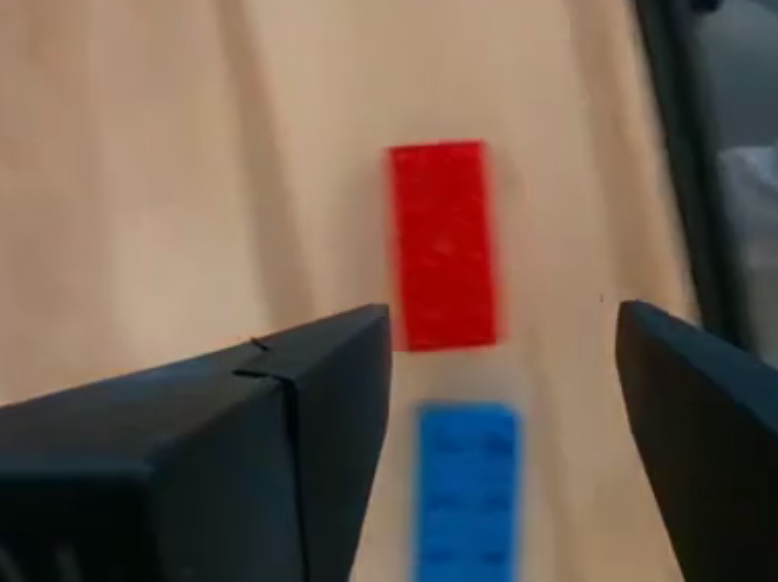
**Question:** The blue block at [468, 488] is the target. How far do I shift sideways and vertically to align in cm? Leave out the unit. Count right and up as positive.
**Answer:** -0.3, -9.0

**Question:** Estimate the distance from the camera to the red block at [441, 179]. [cm] Leave out the unit.
**Answer:** 20.9

**Question:** Tell me how far into the scene the blue block at [468, 488] sits, measured from the camera. [cm] Leave out the unit.
**Answer:** 20.1

**Question:** The red block at [441, 179]: left or right of the hand?
**Answer:** left

